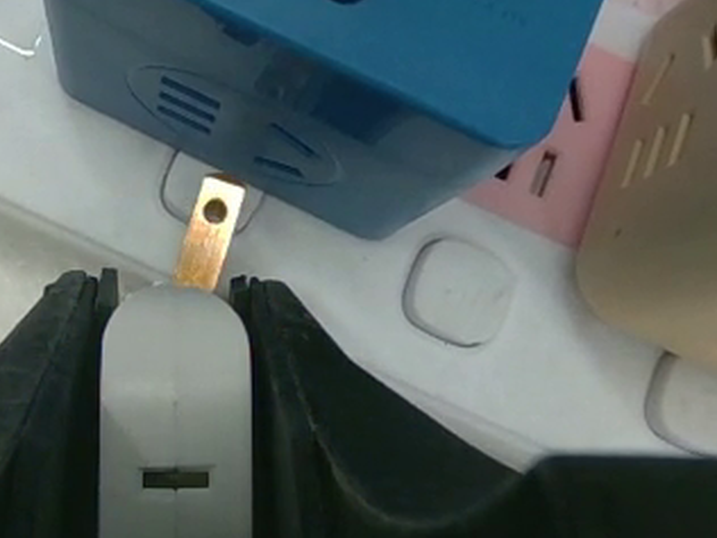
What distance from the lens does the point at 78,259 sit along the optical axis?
161 mm

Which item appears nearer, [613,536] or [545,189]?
[613,536]

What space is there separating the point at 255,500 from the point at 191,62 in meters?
0.049

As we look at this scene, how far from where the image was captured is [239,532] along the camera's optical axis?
0.096 metres

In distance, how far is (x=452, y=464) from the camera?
83 millimetres

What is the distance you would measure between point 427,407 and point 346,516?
9.1cm

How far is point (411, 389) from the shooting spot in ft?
0.512

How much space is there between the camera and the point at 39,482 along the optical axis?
80 mm

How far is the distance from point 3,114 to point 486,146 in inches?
3.24

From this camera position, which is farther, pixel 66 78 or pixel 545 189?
pixel 545 189

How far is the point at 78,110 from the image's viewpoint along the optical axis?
149 mm

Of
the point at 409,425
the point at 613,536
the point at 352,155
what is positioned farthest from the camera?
the point at 352,155

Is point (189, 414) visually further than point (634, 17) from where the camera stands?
No

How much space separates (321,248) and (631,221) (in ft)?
0.148

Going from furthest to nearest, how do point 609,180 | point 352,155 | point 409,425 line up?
point 609,180 → point 352,155 → point 409,425

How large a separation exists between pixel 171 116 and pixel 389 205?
0.107 feet

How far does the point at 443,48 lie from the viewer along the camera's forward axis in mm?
100

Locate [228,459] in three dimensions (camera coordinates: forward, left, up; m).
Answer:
(0.097, 0.013, -0.018)

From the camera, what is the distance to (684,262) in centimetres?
12.9

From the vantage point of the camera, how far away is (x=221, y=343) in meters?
0.099

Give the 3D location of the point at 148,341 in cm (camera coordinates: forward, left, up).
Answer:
(9.8, 2.1, -0.7)

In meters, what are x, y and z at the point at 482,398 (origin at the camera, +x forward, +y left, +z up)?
(0.158, -0.018, -0.019)

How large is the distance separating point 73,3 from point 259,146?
0.034m
